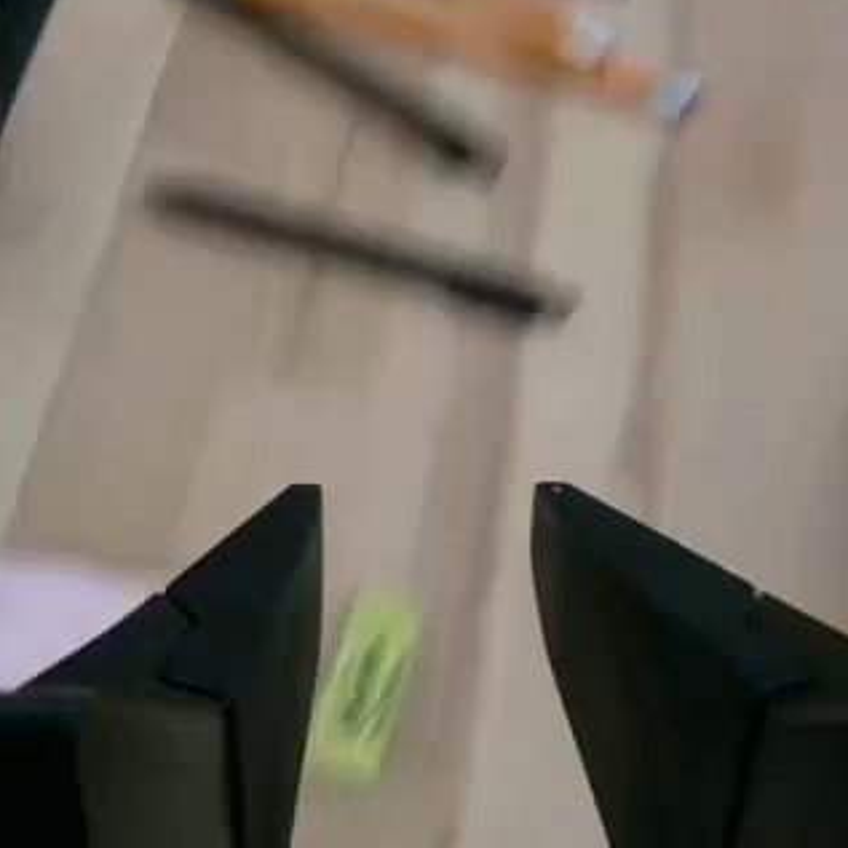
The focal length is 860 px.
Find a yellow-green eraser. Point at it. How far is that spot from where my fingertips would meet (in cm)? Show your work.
Where the fingertips would meet: at (423, 515), depth ≈ 10.9 cm
Yellow-green eraser: at (357, 702), depth ≈ 23.7 cm
Ahead = object depth - fingertip depth = 23.7 - 10.9 = 12.8 cm
Right of the fingertips ≈ -0.6 cm
Down from the fingertips ≈ 7.4 cm
Total distance = sqrt(ahead^2 + right^2 + down^2) = sqrt(12.8^2 + (-0.6)^2 + 7.4^2) = 14.8 cm
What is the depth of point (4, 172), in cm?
27.5
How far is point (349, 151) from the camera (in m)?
0.295
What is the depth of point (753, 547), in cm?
26.9
